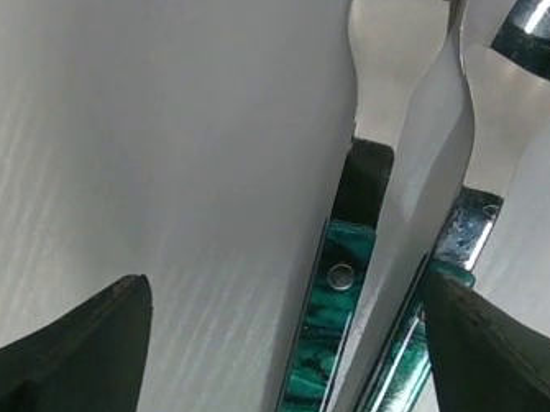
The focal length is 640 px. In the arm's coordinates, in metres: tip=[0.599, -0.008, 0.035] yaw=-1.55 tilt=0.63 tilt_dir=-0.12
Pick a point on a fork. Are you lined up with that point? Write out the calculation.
Fork: pixel (401, 4)
Going straight down, the gripper lands at: (281, 276)
Gap right in the image ≈ 0.026 m
Gap up in the image ≈ 0.064 m
Image right, in the arm's axes = (cos(yaw), sin(yaw)) = (cos(-1.55), sin(-1.55)) = (0.021, -1.000)
Image up, in the arm's axes = (-sin(yaw), cos(yaw)) = (1.000, 0.021)
Move = gap right * image right + gap up * image up = 0.026 * (0.021, -1.000) + 0.064 * (1.000, 0.021) = (0.065, -0.025) m
Target = tip + move = (0.599, -0.008) + (0.065, -0.025) = (0.664, -0.033) m
Length of the move = sqrt(0.065^2 + (-0.025)^2) = 0.070 m
Lined up (within 0.02 m)? 0.070 >= 0.02, so no
